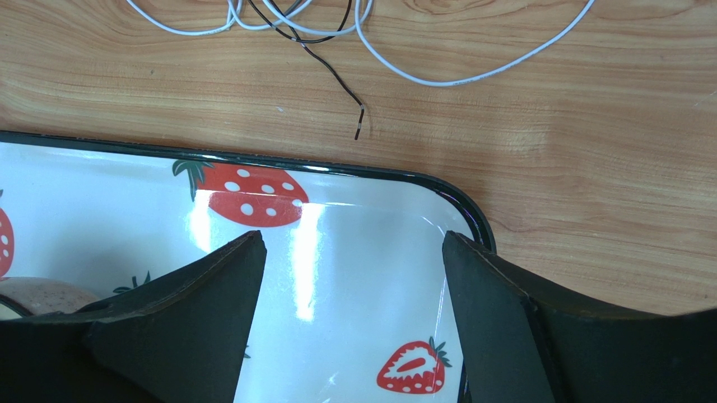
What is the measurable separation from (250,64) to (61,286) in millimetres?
158

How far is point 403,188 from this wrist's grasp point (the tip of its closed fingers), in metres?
0.04

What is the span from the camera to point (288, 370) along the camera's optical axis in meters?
0.21

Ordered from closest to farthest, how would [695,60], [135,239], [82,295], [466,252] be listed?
[466,252] < [695,60] < [82,295] < [135,239]

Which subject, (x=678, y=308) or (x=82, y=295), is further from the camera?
(x=82, y=295)

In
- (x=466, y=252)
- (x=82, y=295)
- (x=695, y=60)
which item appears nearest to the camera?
(x=466, y=252)

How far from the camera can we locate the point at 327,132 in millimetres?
198

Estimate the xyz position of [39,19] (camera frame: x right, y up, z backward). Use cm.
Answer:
(-19.7, 11.3, -22.5)

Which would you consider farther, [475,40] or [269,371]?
[269,371]

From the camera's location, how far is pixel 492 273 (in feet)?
0.31

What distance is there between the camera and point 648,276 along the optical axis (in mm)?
175

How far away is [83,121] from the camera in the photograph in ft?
0.74

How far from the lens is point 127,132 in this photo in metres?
0.22

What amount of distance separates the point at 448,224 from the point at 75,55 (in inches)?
9.72

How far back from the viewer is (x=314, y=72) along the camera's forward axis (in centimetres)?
19.6

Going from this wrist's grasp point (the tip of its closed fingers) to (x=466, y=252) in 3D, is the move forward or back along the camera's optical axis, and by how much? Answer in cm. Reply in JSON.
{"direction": "back", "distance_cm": 3.3}

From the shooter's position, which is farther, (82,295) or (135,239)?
(135,239)

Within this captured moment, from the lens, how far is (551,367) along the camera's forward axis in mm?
66

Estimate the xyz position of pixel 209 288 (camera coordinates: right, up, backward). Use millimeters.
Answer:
(-38, -23, -94)

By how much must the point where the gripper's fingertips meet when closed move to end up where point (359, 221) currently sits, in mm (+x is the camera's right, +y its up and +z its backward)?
(4, 5, -46)

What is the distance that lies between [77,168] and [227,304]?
186 mm

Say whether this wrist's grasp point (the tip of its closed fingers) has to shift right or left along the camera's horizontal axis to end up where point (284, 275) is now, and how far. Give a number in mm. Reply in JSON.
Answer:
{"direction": "left", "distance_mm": 39}

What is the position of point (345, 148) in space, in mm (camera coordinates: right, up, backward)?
(-4, 28, -197)

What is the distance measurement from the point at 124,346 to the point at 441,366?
0.17 meters

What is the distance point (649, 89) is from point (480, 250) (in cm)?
13.0

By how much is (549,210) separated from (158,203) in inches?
8.68

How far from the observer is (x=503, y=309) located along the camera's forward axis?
0.286 ft
